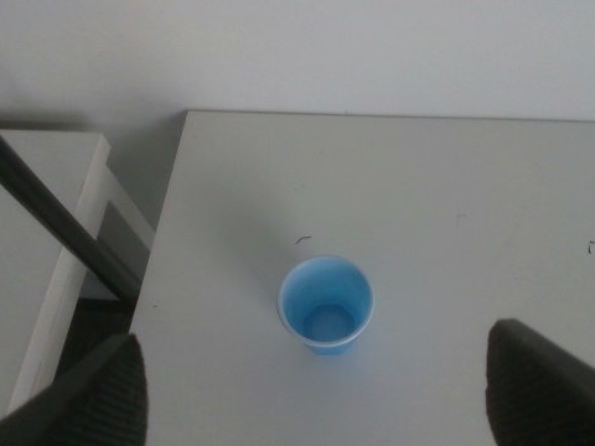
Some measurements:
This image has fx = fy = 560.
claw tip to the dark slanting bar at 19,186 distance: 12.2 in.
the cup at 326,306 ahead of fingertips along the tool axis: 13.2 in.
lateral gap from the jaws to the cup at 326,306: Right by 0.7 in.
